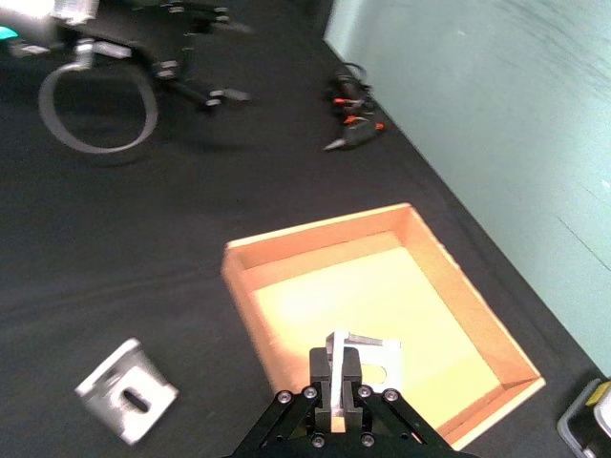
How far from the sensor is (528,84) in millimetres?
659

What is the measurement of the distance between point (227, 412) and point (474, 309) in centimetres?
23.8

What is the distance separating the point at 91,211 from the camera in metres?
0.31

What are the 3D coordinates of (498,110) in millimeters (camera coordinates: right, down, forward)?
(371, -229, 713)

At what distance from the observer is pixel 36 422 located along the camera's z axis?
21.8 cm

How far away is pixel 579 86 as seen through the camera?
1.944 ft

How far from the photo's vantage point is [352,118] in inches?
19.83

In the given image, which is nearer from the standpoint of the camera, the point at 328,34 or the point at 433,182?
the point at 433,182

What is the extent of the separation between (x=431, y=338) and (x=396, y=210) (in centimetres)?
12.9

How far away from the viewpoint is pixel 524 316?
40.5cm

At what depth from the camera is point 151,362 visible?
10.10 inches

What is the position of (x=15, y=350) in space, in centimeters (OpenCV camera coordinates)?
(-18.3, 7.7, 23.6)

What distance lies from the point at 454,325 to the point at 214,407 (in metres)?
0.24

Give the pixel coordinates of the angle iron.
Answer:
(365, 354)

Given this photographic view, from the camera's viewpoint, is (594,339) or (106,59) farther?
(594,339)

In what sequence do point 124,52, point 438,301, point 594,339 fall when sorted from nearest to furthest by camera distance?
point 124,52 < point 438,301 < point 594,339

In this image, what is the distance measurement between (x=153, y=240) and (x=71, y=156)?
0.12 m

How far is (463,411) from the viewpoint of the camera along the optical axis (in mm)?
310
